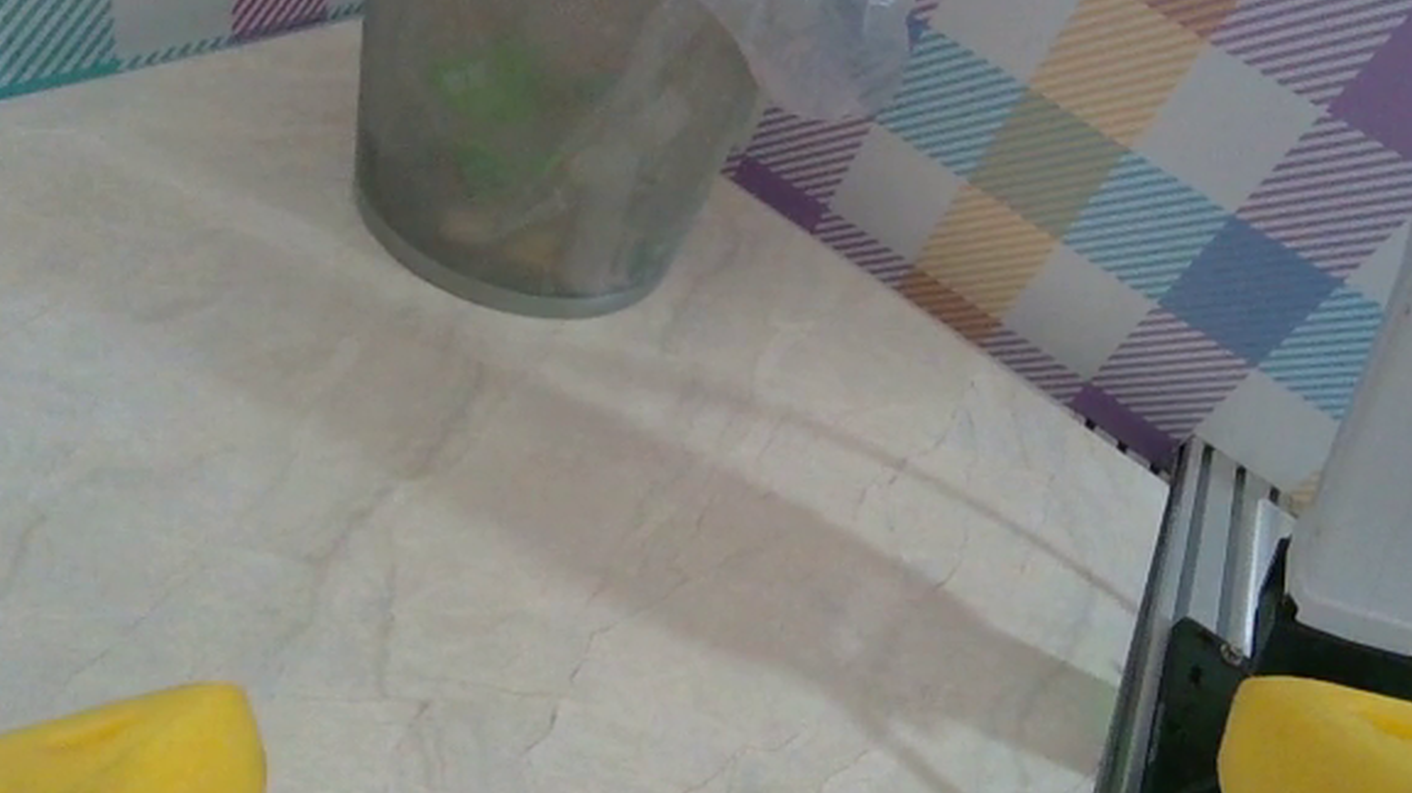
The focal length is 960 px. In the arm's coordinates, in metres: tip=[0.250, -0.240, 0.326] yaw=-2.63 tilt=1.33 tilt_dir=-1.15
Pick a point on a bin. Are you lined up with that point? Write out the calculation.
Bin: pixel (551, 123)
Spot straight below the gripper: below the image
Offset right in the image ≈ -0.038 m
Offset up in the image ≈ 0.404 m
Image right, in the arm's axes = (cos(yaw), sin(yaw)) = (cos(-2.63), sin(-2.63)) = (-0.872, -0.490)
Image up, in the arm's axes = (-sin(yaw), cos(yaw)) = (0.490, -0.872)
Move = offset right × image right + offset up × image up = -0.038 × (-0.872, -0.490) + 0.404 × (0.490, -0.872) = (0.231, -0.334) m
Goal = tip + move = (0.250, -0.240) + (0.231, -0.334) = (0.481, -0.574) m
Distance to move = √(0.231² + (-0.334)²) = 0.406 m
Lined up (within 0.02 m)? 0.406 ≥ 0.02, so no
